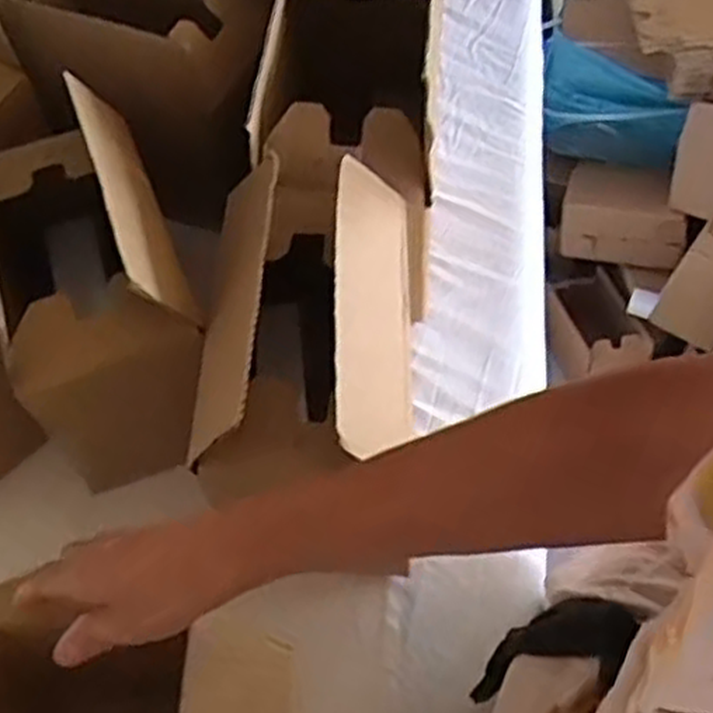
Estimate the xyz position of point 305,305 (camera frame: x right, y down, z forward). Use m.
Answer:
(-0.041, -0.042, 0.717)

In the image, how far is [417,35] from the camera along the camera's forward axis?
2.576 ft

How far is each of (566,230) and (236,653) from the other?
3.667 ft

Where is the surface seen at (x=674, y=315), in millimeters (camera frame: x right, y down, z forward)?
(473, -62, 1321)

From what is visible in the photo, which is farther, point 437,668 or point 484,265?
point 484,265

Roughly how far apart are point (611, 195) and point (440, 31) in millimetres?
513

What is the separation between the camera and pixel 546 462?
0.36 metres

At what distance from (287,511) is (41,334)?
25.8cm

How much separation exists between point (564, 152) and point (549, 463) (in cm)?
125.2

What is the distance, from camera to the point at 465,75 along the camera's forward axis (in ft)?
3.25

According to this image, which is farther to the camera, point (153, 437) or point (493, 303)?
point (493, 303)

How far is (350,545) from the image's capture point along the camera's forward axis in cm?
40.3

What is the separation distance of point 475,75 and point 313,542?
2.384 feet

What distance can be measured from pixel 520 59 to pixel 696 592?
2.794 feet

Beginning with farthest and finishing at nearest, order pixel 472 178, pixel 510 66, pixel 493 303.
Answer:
pixel 510 66 > pixel 472 178 > pixel 493 303

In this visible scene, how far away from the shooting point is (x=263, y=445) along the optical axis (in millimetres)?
540

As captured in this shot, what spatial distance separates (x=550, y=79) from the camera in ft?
4.54

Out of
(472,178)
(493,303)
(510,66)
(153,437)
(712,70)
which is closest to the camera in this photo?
(153,437)

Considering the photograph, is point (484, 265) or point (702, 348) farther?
point (702, 348)

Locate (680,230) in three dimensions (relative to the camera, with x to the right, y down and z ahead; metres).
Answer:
(0.500, -0.194, 1.366)

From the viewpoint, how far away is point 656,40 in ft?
4.18

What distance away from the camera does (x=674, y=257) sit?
4.542 ft

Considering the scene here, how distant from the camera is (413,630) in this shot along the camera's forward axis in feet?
2.13
